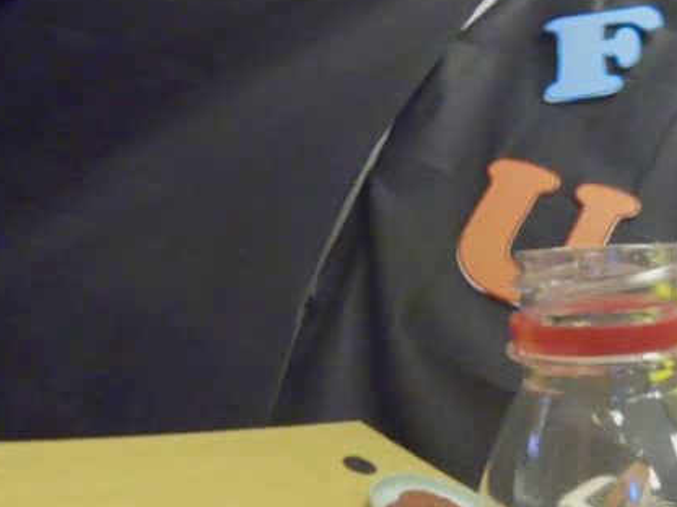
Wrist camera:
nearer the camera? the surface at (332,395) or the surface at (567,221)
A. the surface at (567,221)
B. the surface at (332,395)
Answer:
A.
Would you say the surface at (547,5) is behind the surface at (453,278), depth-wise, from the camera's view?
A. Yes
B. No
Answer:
A.
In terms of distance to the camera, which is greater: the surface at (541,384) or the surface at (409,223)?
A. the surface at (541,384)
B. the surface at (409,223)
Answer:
B.
